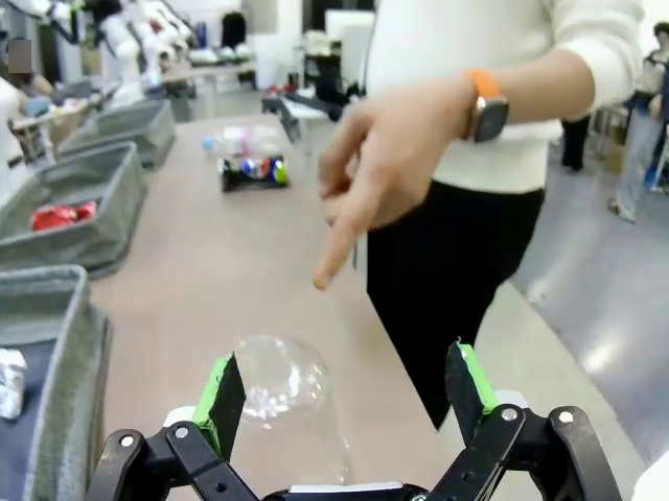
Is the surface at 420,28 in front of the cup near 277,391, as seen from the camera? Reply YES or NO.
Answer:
NO
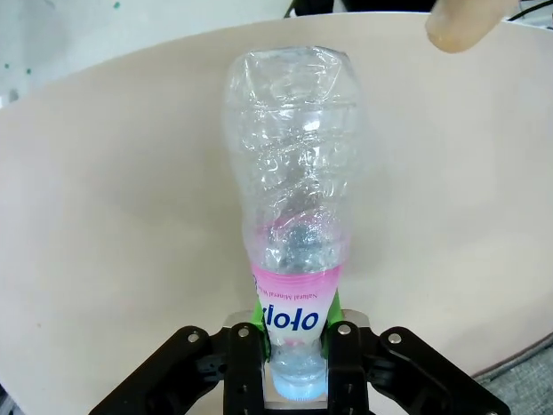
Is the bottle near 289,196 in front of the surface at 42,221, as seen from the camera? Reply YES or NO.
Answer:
YES
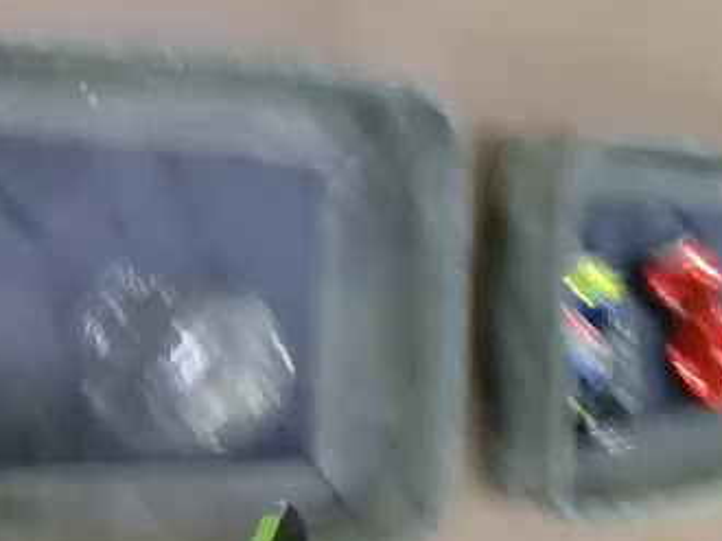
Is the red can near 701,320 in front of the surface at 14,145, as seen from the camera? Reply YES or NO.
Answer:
NO
